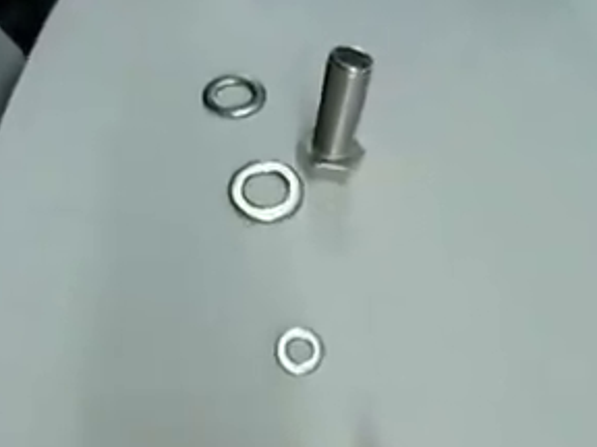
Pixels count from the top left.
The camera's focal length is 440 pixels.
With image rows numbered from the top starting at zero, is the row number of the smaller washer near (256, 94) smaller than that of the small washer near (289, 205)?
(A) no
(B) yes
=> B
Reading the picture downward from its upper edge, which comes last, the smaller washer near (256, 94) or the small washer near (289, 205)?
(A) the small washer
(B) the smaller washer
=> A
